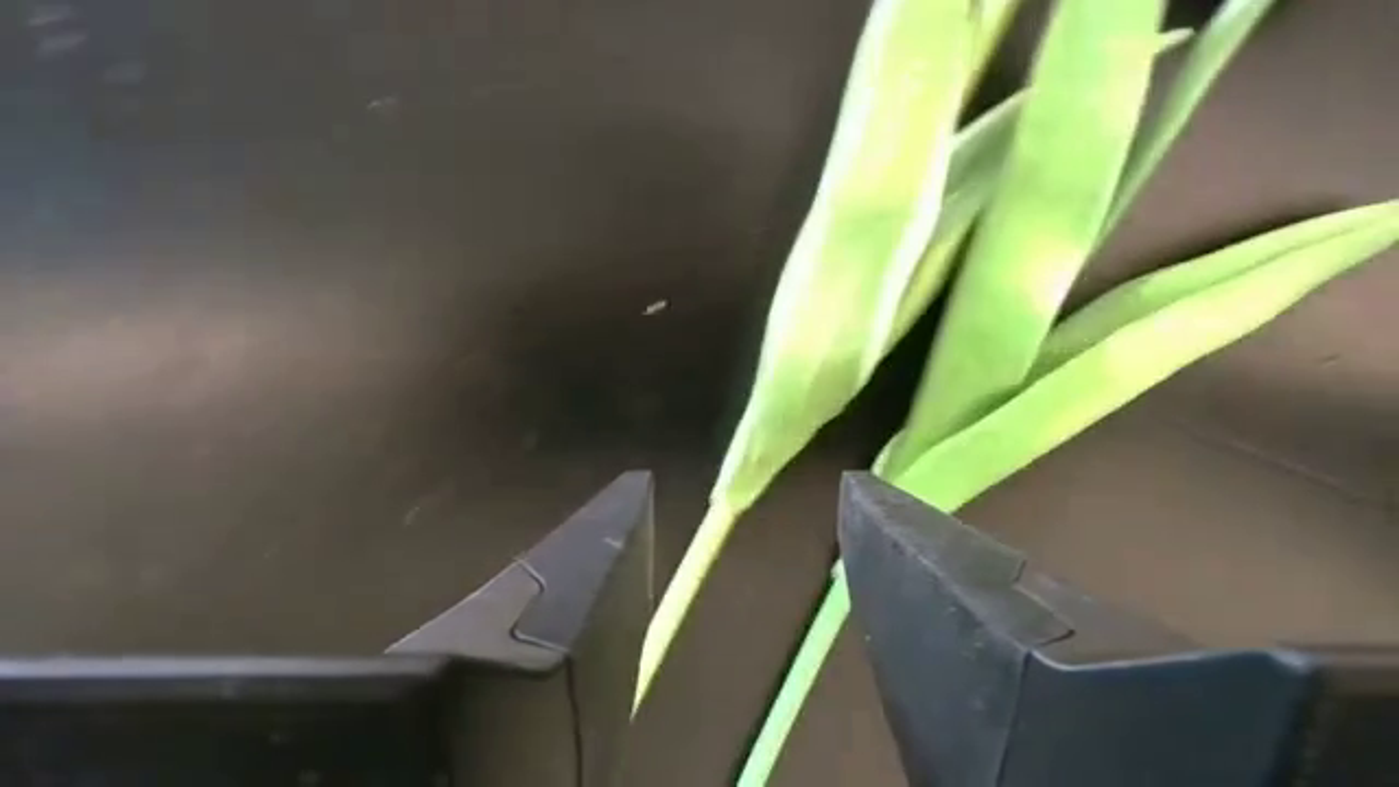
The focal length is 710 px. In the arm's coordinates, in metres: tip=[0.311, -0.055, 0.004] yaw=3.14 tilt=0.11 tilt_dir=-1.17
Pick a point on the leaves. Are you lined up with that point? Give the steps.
Leaves: pixel (875, 329)
Going straight down, the gripper lands at: (761, 486)
Offset right in the picture ≈ 0.015 m
Offset up in the picture ≈ 0.027 m
Picture right, in the arm's axes = (cos(yaw), sin(yaw)) = (cos(3.14), sin(3.14)) = (-1.000, 0.002)
Picture up, in the arm's axes = (-sin(yaw), cos(yaw)) = (-0.002, -1.000)
Move = offset right × picture right + offset up × picture up = 0.015 × (-1.000, 0.002) + 0.027 × (-0.002, -1.000) = (-0.015, -0.027) m
New position = tip + move = (0.311, -0.055) + (-0.015, -0.027) = (0.296, -0.082) m
Distance to move = √((-0.015)² + (-0.027)²) = 0.031 m
Lined up (within 0.02 m)? 0.031 ≥ 0.02, so no
